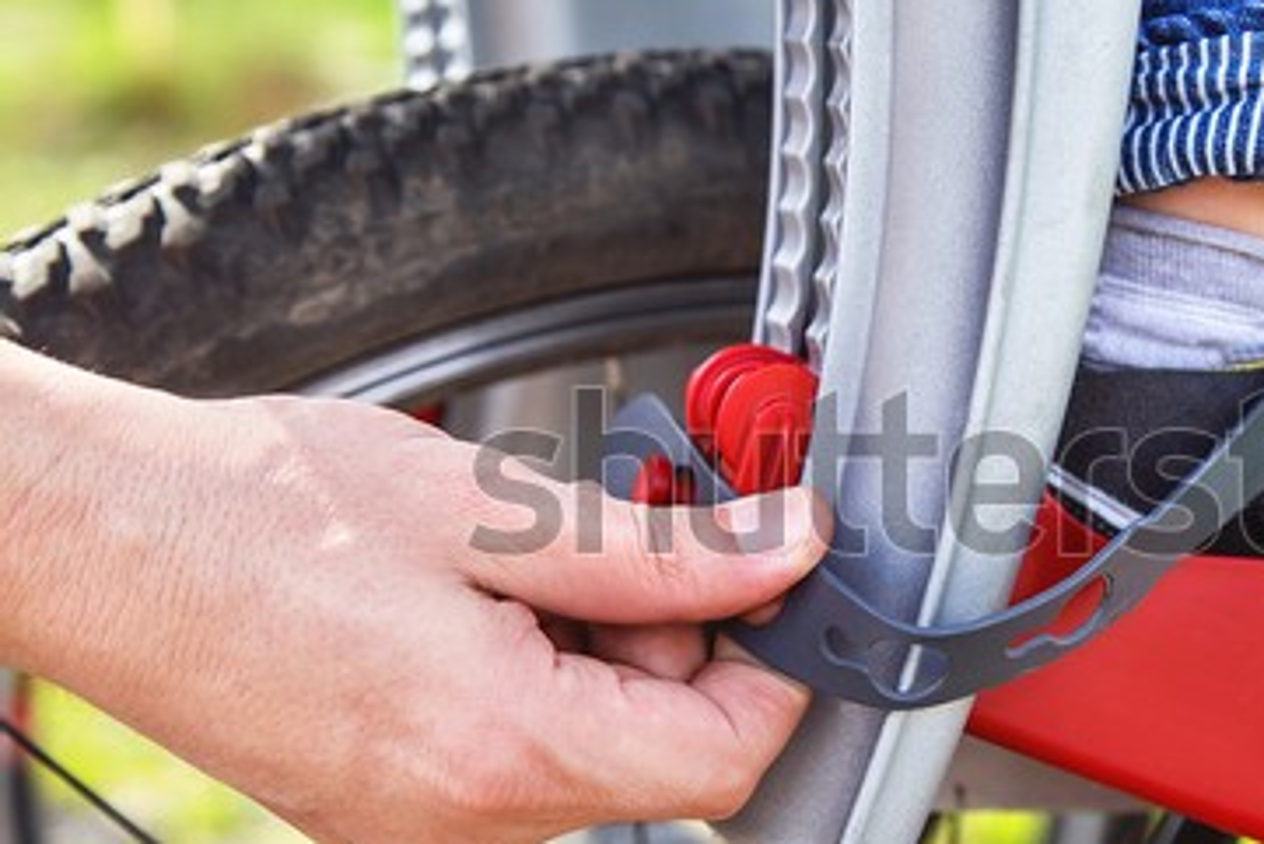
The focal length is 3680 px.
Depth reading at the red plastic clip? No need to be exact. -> ~74 centimeters
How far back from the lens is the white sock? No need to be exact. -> ~77 centimeters
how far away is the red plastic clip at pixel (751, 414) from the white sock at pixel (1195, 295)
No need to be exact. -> ~10 centimeters
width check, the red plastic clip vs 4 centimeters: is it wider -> no
